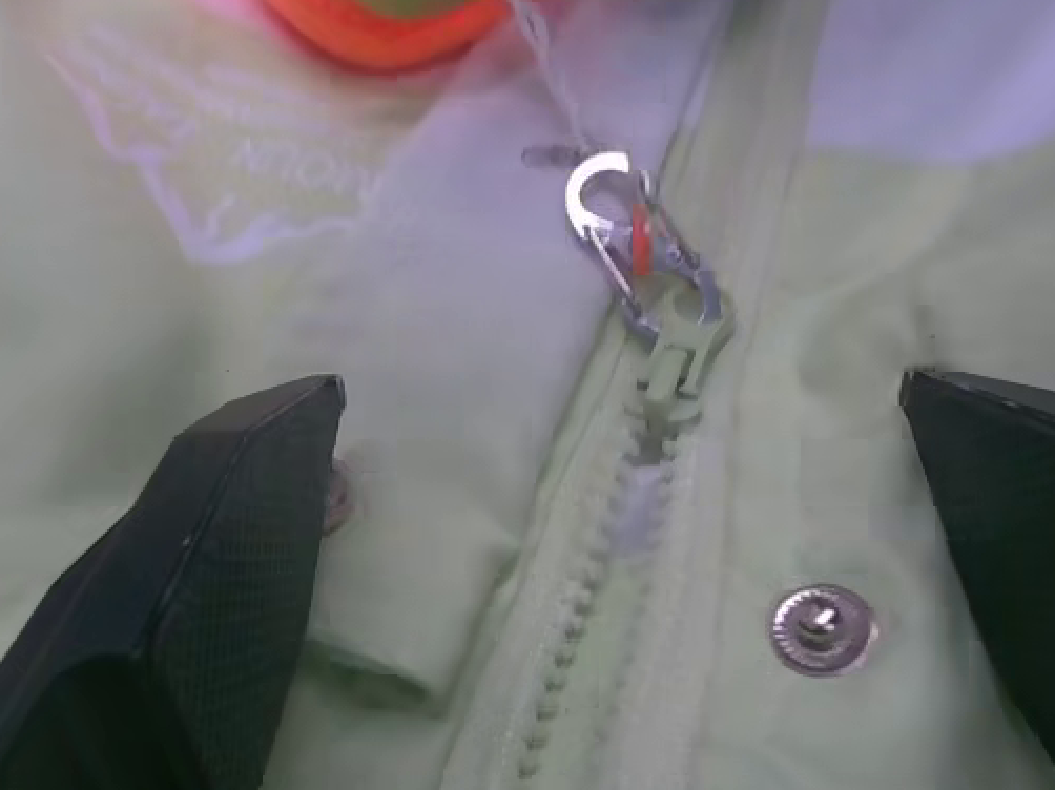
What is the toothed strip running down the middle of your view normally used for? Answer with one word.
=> Fastening
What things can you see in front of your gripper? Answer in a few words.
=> Pale green garment, zipper, metal clip, snaps, orange curved object
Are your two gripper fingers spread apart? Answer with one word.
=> Yes
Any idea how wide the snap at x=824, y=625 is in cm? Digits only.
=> 1.1
